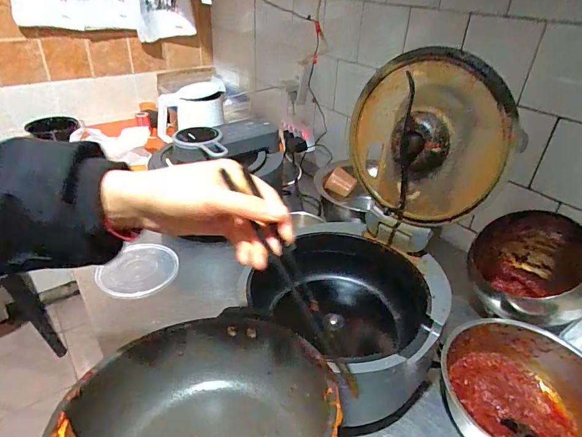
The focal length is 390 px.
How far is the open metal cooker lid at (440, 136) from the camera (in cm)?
61.0
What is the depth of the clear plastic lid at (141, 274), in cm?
88.0
